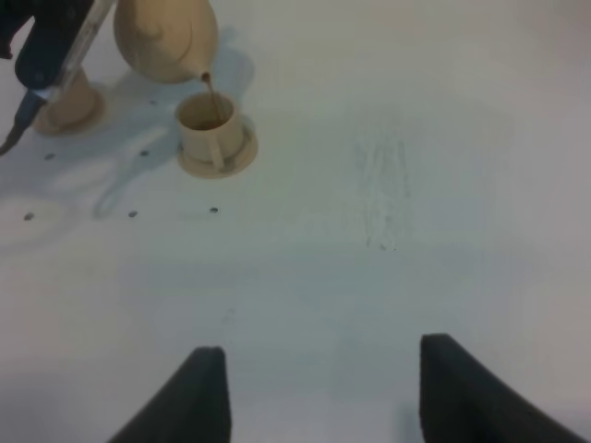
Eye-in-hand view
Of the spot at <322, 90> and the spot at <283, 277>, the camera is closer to the spot at <283, 277>.
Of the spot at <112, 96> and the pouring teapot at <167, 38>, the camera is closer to the pouring teapot at <167, 38>.
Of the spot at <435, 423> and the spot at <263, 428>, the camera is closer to the spot at <435, 423>.
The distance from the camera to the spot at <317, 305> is 14.6 inches.
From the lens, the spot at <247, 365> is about 13.6 inches away.
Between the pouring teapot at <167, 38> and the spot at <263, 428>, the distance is 10.0 inches.
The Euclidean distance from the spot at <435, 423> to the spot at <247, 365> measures 9.9 inches.
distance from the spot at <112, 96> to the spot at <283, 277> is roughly 10.2 inches
